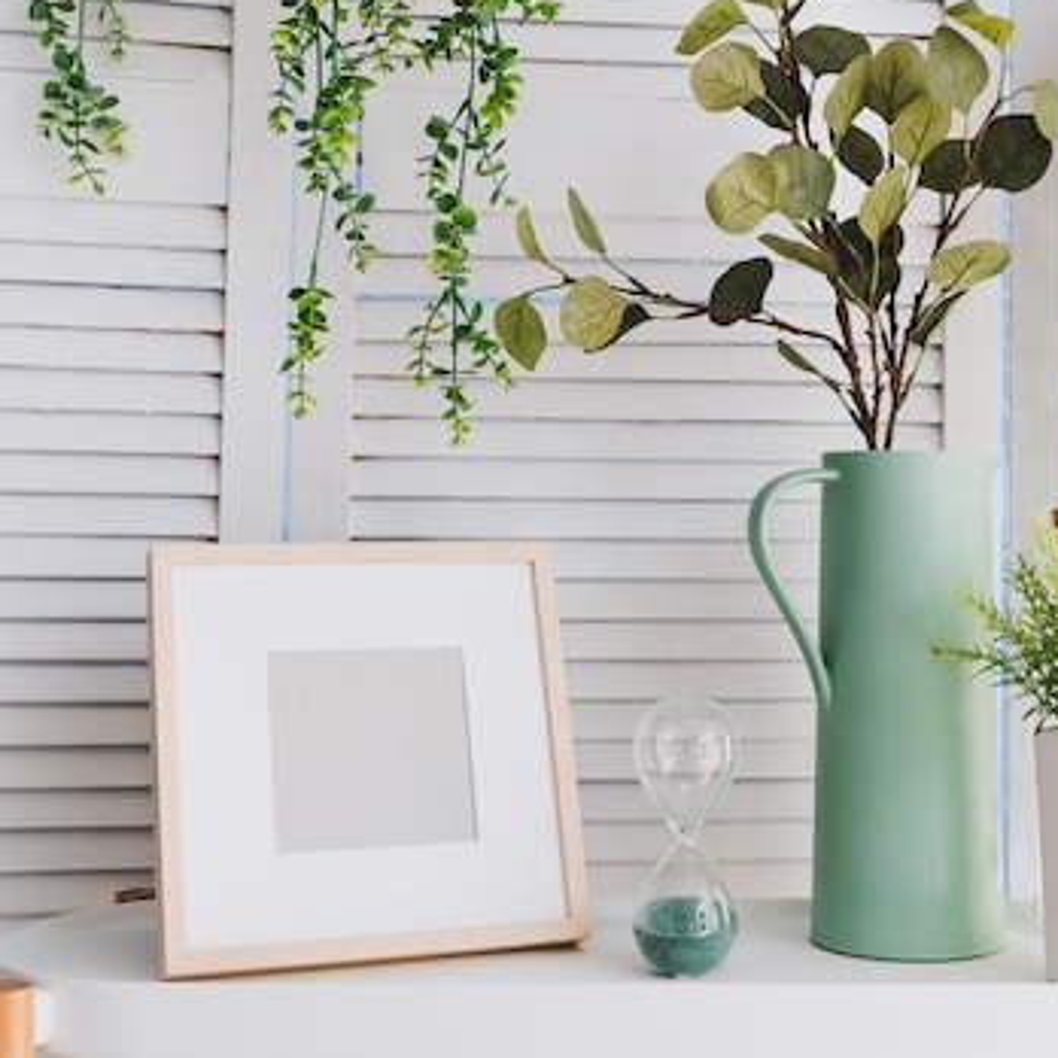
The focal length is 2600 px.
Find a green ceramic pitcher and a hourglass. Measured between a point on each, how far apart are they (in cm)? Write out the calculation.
Green ceramic pitcher: at (901, 706), depth ~ 147.4 cm
Hourglass: at (685, 807), depth ~ 141.6 cm
Offset in the image plane ~ 13.2 cm
Depth offset = 147.4 - 141.6 = 5.8 cm
Distance = sqrt(offset in the image plane**2 + depth offset**2) = sqrt(13.2**2 + 5.8**2) = 14.4 cm
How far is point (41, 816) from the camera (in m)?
1.60
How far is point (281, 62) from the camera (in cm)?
161.2
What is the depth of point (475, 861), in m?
1.46
